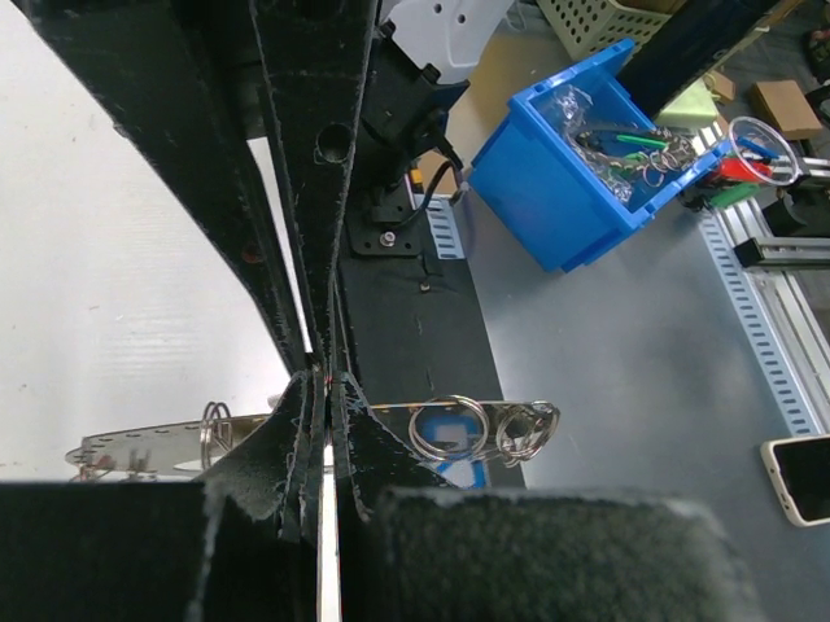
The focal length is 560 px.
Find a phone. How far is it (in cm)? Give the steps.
Pixel: (822, 467)
Edges: (818, 435), (828, 521)
Apparent size = sqrt((828 - 818)**2 + (521 - 435)**2) = 87 px
Physical size ~ 8.7 cm
Depth = focal length * physical size / apparent size = 560 * 8.7 / 87 = 56.0 cm
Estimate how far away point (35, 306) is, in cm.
40.4
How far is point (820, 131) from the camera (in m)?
2.607
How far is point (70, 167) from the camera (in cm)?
45.6
